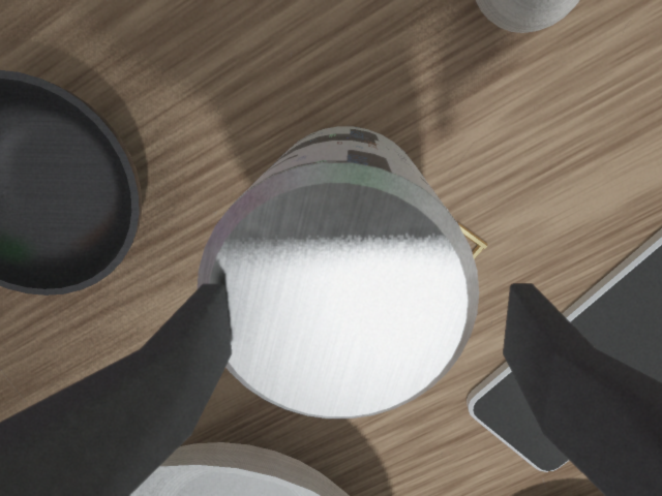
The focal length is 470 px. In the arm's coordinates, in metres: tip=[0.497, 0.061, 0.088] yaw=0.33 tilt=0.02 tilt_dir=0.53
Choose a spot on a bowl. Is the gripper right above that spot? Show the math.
Bowl: at (26, 183)
Going straight down, the gripper lands at: (366, 311)
Offset right in the picture ≈ -0.153 m
Offset up in the picture ≈ 0.012 m
Picture right, in the arm's axes = (cos(yaw), sin(yaw)) = (cos(0.33), sin(0.33)) = (0.946, 0.324)
Picture up, in the arm's axes = (-sin(yaw), cos(yaw)) = (-0.324, 0.946)
Move = offset right × picture right + offset up × picture up = -0.153 × (0.946, 0.324) + 0.012 × (-0.324, 0.946) = (-0.149, -0.038) m
Target = tip + move = (0.497, 0.061) + (-0.149, -0.038) = (0.348, 0.023) m
Length of the move = √((-0.149)² + (-0.038)²) = 0.154 m
Lined up (within 0.02 m)? 0.154 ≥ 0.02, so no
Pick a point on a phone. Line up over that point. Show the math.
Phone: at (638, 326)
Going straight down, the gripper lands at: (366, 311)
Offset right in the picture ≈ 0.140 m
Offset up in the picture ≈ -0.062 m
Picture right, in the arm's axes = (cos(yaw), sin(yaw)) = (cos(0.33), sin(0.33)) = (0.946, 0.324)
Picture up, in the arm's axes = (-sin(yaw), cos(yaw)) = (-0.324, 0.946)
Move = offset right × picture right + offset up × picture up = 0.140 × (0.946, 0.324) + (-0.062) × (-0.324, 0.946) = (0.153, -0.013) m
Target = tip + move = (0.497, 0.061) + (0.153, -0.013) = (0.650, 0.048) m
Length of the move = √(0.153² + (-0.013)²) = 0.154 m
Lined up before moving (within 0.02 m)? 0.154 ≥ 0.02, so no
